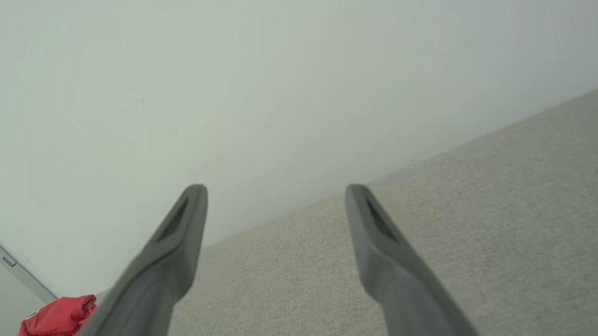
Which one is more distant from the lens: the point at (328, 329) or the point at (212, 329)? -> point at (212, 329)
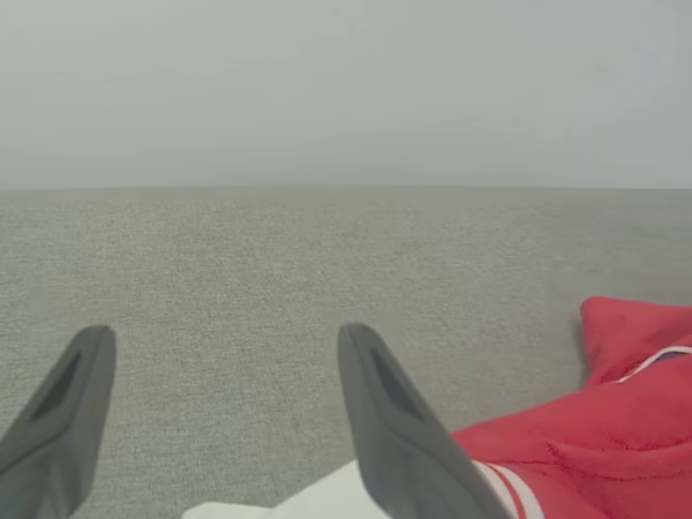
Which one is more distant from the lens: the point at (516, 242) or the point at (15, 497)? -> point at (516, 242)
